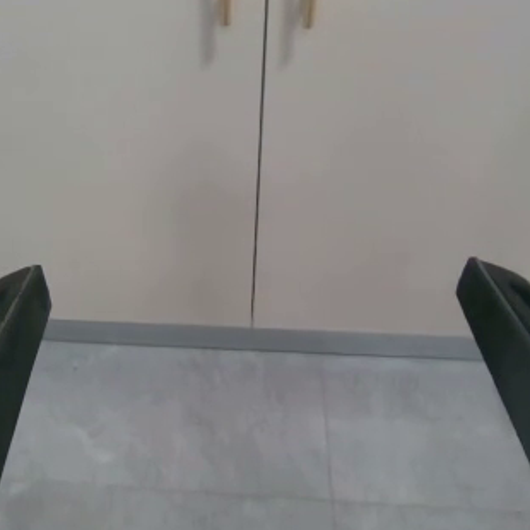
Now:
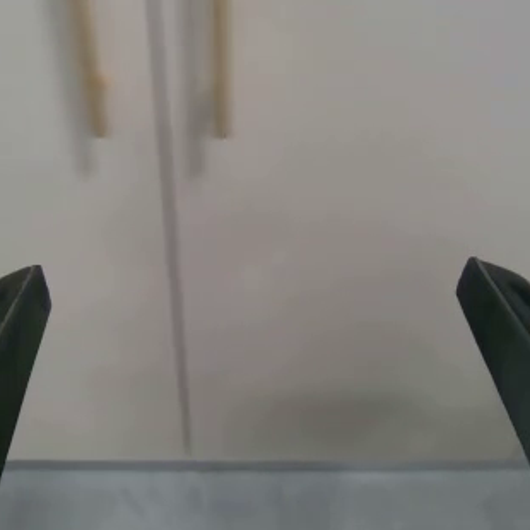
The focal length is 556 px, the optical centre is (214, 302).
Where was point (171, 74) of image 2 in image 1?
out of view
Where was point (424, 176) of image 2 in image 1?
[447, 70]
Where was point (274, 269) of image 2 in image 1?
[336, 144]
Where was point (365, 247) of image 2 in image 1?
[402, 127]
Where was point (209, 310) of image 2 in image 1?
[285, 179]
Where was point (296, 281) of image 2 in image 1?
[351, 155]
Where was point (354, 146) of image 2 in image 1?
[399, 44]
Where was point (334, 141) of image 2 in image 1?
[385, 40]
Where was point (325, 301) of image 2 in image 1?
[371, 175]
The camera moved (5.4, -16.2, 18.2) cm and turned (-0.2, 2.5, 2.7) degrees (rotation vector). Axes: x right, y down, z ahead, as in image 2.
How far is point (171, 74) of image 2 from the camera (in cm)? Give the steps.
In image 1: out of view, so can't triangulate
Depth ≈ 34.2 cm
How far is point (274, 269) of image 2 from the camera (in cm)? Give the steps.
In image 1: (336, 144)
Lens distortion: small
With the camera's turn undone = (336, 144) rotated by (0.2, -2.5, -2.7) degrees = (303, 138)
Parallax in y = 138 - 269 = -131 px
Pixels from centre = 138 - 302 = -164 px
Depth = (focal length * move down - pixels from centre * move ahead) / parallax = (556 * (-16.2) - (-164) * 18.2) / (-131) = (-9007.2 - (-2984.8)) / (-131) = -6022.4 / (-131) = 46.0 cm
